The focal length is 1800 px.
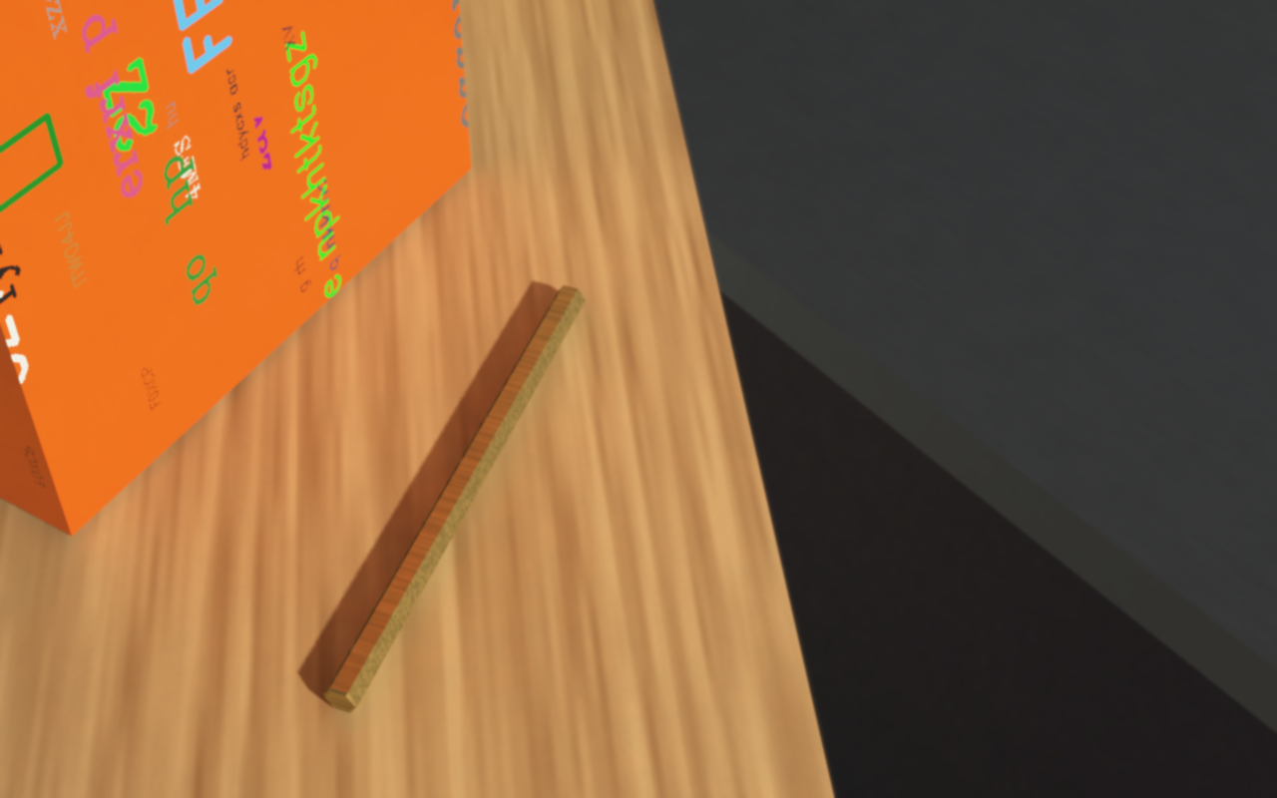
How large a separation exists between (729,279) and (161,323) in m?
0.470

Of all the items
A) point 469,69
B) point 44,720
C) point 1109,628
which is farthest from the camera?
point 1109,628

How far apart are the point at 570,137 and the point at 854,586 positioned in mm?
438

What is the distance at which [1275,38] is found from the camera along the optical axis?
225.9cm

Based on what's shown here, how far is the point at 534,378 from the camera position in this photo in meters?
0.270

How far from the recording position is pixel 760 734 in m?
0.230

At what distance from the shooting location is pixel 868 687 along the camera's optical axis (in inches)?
29.72

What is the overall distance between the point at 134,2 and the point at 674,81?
1.998m

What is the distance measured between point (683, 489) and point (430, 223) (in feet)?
0.235

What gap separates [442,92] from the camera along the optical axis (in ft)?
0.956

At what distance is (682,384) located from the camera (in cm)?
27.4

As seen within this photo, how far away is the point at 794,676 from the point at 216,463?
90 millimetres

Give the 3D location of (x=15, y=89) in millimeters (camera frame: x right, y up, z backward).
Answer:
(-72, 36, -209)

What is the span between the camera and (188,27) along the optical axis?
231 millimetres

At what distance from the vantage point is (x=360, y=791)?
223 mm

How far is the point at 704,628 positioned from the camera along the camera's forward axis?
0.241m

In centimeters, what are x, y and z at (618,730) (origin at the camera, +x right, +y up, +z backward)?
(-0.3, -4.2, -23.0)

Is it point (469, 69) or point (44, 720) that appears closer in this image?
point (44, 720)

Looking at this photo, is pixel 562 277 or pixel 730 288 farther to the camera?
pixel 730 288

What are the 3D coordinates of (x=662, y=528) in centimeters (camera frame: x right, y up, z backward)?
(0.3, -1.8, -25.4)

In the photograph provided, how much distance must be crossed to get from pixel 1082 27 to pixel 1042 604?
5.845ft

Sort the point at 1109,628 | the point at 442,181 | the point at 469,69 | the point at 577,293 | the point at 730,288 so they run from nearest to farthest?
the point at 577,293 → the point at 442,181 → the point at 469,69 → the point at 1109,628 → the point at 730,288

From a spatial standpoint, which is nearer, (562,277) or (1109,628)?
(562,277)
